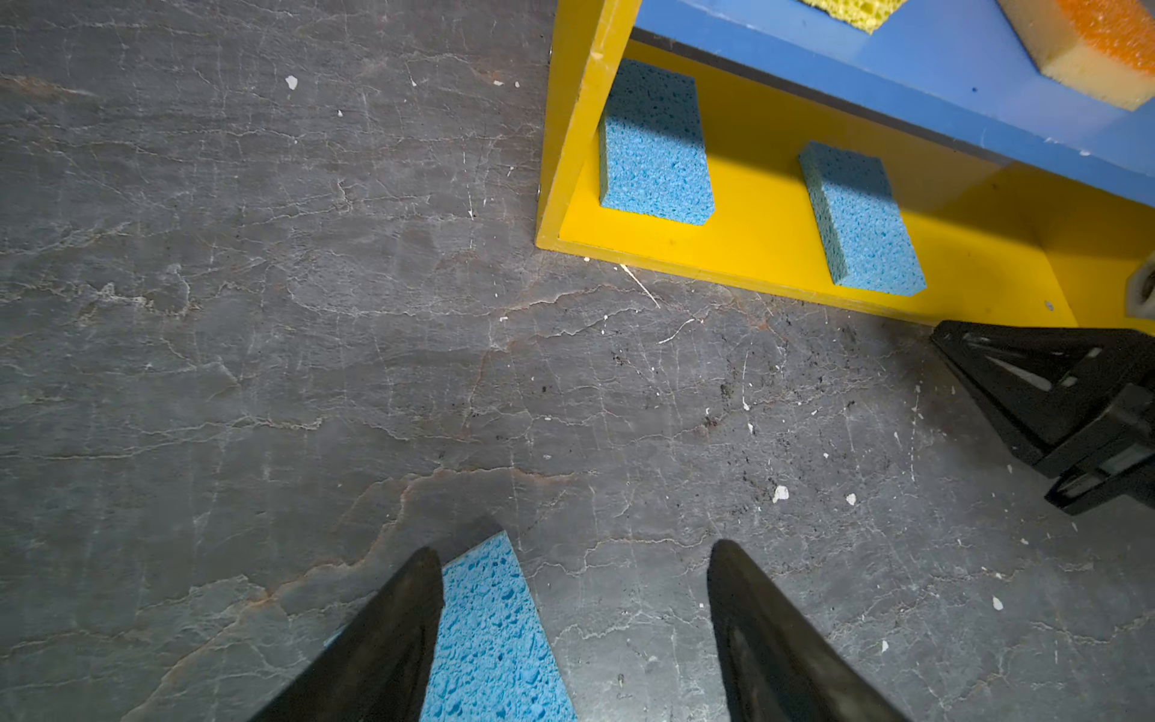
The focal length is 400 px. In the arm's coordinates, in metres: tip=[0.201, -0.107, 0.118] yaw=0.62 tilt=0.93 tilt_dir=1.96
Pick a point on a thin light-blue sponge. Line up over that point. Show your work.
Thin light-blue sponge: pixel (495, 678)
Where the gripper would land: (514, 558)
Gap right in the picture: about -0.005 m
Gap up in the picture: about -0.042 m
Picture right, in the arm's axes = (cos(yaw), sin(yaw)) = (cos(0.62), sin(0.62)) = (0.814, 0.581)
Picture up, in the arm's axes = (-sin(yaw), cos(yaw)) = (-0.581, 0.814)
Move = gap right * picture right + gap up * picture up = -0.005 * (0.814, 0.581) + (-0.042) * (-0.581, 0.814) = (0.020, -0.037) m
Target = tip + move = (0.201, -0.107) + (0.020, -0.037) = (0.221, -0.144) m
Distance to move = sqrt(0.020^2 + (-0.037)^2) = 0.042 m
Lined up before moving (within 0.02 m)? 0.042 >= 0.02, so no
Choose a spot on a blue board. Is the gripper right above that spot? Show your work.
Blue board: pixel (940, 71)
Where the gripper would land: (514, 558)
Gap right in the picture: about 0.145 m
Gap up in the picture: about 0.173 m
Picture right, in the arm's axes = (cos(yaw), sin(yaw)) = (cos(0.62), sin(0.62)) = (0.814, 0.581)
Picture up, in the arm's axes = (-sin(yaw), cos(yaw)) = (-0.581, 0.814)
Move = gap right * picture right + gap up * picture up = 0.145 * (0.814, 0.581) + 0.173 * (-0.581, 0.814) = (0.018, 0.225) m
Target = tip + move = (0.201, -0.107) + (0.018, 0.225) = (0.219, 0.118) m
Distance to move = sqrt(0.018^2 + 0.225^2) = 0.226 m
Lined up (within 0.02 m)? 0.226 >= 0.02, so no
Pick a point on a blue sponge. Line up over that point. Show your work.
Blue sponge: pixel (872, 259)
Where the gripper would land: (514, 558)
Gap right in the picture: about 0.248 m
Gap up in the picture: about 0.182 m
Picture right, in the arm's axes = (cos(yaw), sin(yaw)) = (cos(0.62), sin(0.62)) = (0.814, 0.581)
Picture up, in the arm's axes = (-sin(yaw), cos(yaw)) = (-0.581, 0.814)
Move = gap right * picture right + gap up * picture up = 0.248 * (0.814, 0.581) + 0.182 * (-0.581, 0.814) = (0.096, 0.292) m
Target = tip + move = (0.201, -0.107) + (0.096, 0.292) = (0.297, 0.185) m
Distance to move = sqrt(0.096^2 + 0.292^2) = 0.307 m
Lined up before moving (within 0.02 m)? 0.307 >= 0.02, so no
